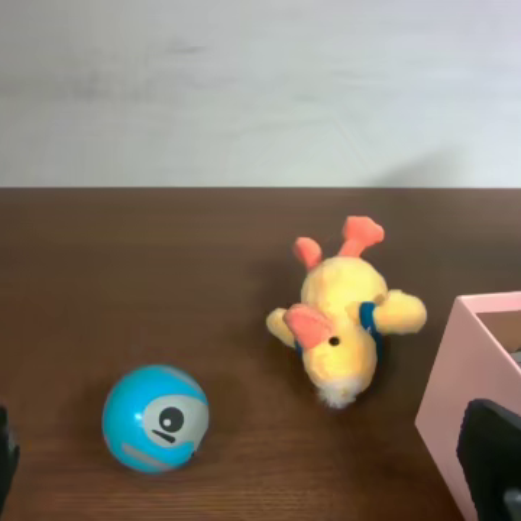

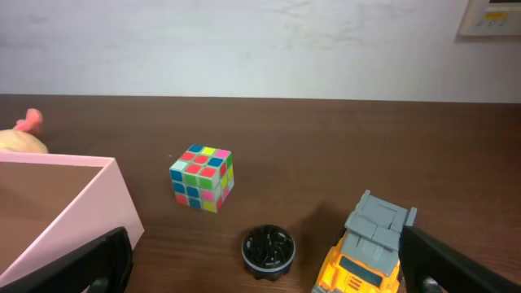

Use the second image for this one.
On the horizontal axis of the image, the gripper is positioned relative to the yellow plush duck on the right.
